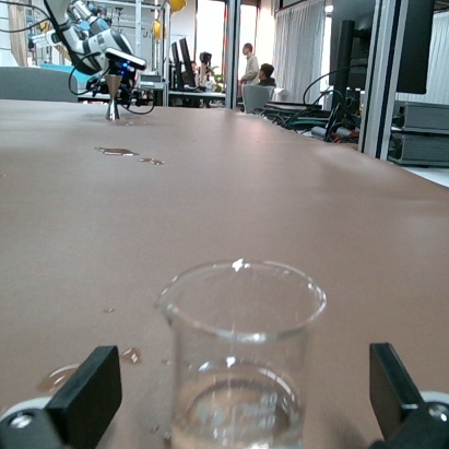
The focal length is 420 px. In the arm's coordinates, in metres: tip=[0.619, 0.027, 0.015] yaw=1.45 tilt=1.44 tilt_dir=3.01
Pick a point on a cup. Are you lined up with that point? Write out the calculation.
Cup: at (241, 316)
Where the gripper would land, going straight down: (242, 403)
Error right in the picture ~ -0.005 m
Error up in the picture ~ 0.065 m
Picture right, in the arm's axes = (cos(yaw), sin(yaw)) = (cos(1.45), sin(1.45)) = (0.121, 0.993)
Picture up, in the arm's axes = (-sin(yaw), cos(yaw)) = (-0.993, 0.121)
Move = error right * picture right + error up * picture up = -0.005 * (0.121, 0.993) + 0.065 * (-0.993, 0.121) = (-0.065, 0.003) m
Target = tip + move = (0.619, 0.027) + (-0.065, 0.003) = (0.554, 0.030) m
Distance to move = sqrt((-0.065)**2 + 0.003**2) = 0.065 m
Lined up (within 0.02 m)? 0.065 >= 0.02, so no
